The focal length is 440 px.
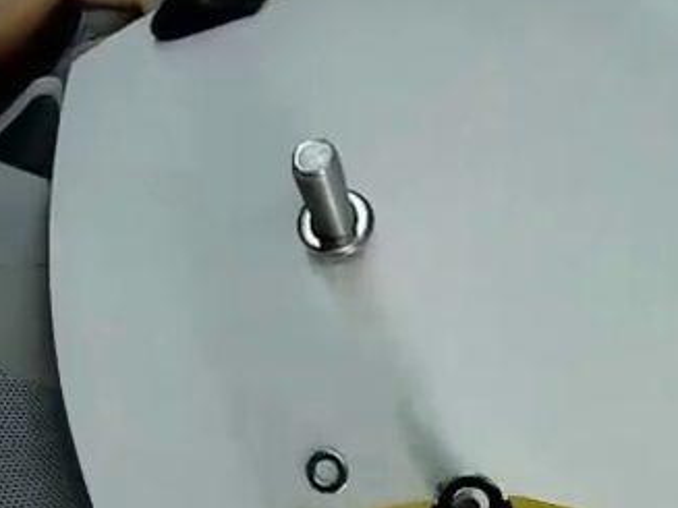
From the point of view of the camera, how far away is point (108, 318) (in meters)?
0.23

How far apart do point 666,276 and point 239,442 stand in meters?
0.23

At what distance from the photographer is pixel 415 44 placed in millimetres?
283

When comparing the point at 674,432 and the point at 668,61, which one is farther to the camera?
the point at 668,61

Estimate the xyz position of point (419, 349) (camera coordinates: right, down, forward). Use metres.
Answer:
(0.036, 0.043, 0.191)

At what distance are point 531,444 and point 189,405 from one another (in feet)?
0.54

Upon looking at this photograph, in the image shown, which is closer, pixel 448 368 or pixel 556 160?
pixel 448 368

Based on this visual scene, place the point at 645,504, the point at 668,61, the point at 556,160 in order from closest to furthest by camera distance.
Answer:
1. the point at 645,504
2. the point at 556,160
3. the point at 668,61

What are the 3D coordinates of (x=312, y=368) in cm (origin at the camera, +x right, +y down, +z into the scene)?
(-1.3, 5.2, 19.7)

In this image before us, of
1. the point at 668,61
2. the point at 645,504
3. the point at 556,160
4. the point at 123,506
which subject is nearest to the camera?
the point at 645,504

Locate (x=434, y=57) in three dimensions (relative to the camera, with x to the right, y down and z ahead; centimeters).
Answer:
(5.8, -13.7, 27.4)

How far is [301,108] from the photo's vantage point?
269mm

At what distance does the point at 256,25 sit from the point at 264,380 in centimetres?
28.1

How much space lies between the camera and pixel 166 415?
0.658ft

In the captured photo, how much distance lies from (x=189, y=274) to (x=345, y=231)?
0.305ft

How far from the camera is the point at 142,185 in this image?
0.884 ft

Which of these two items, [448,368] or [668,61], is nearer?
[448,368]

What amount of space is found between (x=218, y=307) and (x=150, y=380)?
5.5 centimetres

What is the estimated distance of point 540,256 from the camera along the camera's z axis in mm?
200

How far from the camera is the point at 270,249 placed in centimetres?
22.8

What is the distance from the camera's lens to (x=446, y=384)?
0.18 metres

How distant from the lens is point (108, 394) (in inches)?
8.34

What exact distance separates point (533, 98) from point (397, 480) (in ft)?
0.77
